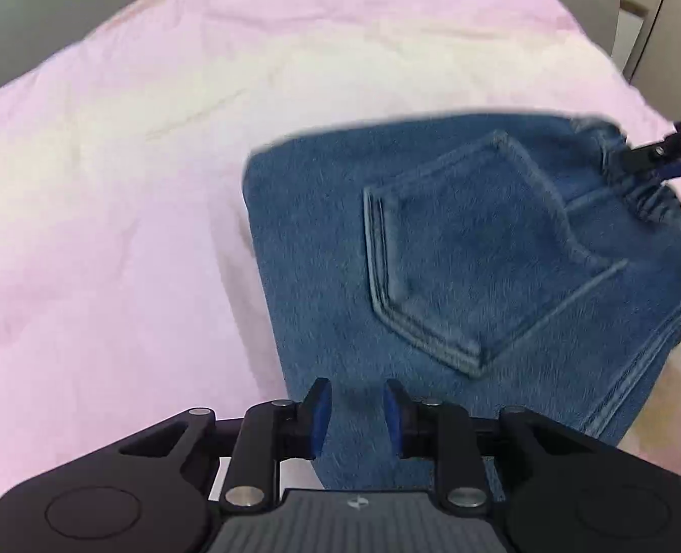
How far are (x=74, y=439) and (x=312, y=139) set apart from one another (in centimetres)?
24.1

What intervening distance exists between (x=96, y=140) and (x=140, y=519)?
0.400 meters

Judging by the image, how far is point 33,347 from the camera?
202 millimetres

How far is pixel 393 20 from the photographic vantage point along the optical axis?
1.535ft

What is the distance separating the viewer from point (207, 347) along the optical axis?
0.208 meters

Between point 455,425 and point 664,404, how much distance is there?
0.226 meters

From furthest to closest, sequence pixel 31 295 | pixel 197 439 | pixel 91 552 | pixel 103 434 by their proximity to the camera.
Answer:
pixel 31 295, pixel 103 434, pixel 197 439, pixel 91 552

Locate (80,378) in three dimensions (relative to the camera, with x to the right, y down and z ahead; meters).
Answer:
(-0.169, 0.063, 0.194)

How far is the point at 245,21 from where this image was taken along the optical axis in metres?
0.468

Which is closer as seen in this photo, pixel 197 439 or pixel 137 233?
pixel 197 439

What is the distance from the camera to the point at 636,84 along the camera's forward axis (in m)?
1.094

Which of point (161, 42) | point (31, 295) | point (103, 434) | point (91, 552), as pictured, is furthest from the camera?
point (161, 42)

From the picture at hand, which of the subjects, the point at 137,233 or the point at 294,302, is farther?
the point at 137,233

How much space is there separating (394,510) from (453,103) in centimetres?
38.8

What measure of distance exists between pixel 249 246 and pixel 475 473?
0.213 metres

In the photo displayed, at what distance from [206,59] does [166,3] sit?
316mm

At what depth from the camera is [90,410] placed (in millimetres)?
183

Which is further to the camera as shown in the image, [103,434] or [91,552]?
[103,434]

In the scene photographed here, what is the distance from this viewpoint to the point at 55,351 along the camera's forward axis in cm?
20.2

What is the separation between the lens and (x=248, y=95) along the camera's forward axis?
0.350 meters

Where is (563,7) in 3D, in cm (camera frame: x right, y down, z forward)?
(47.3, -59.8, 54.7)

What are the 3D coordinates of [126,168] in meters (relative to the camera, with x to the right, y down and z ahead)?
(-0.196, -0.101, 0.294)

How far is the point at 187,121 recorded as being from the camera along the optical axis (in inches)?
12.95
